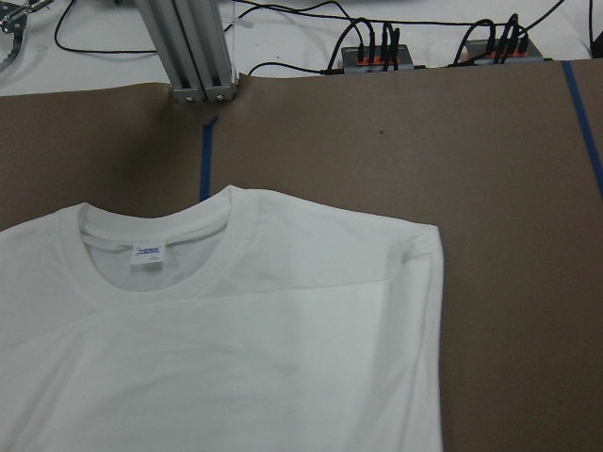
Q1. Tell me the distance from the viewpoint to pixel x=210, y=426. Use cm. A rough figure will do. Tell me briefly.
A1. The distance from the camera to pixel x=210, y=426 is 36 centimetres.

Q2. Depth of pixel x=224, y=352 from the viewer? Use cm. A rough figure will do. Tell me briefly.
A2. The z-distance from the camera to pixel x=224, y=352 is 39 centimetres.

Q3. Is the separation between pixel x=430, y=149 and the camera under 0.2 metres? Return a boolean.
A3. False

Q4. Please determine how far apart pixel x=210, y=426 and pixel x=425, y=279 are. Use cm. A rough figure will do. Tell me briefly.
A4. The real-world distance between pixel x=210, y=426 and pixel x=425, y=279 is approximately 22 centimetres.

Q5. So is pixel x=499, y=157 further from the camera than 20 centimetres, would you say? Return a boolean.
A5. True

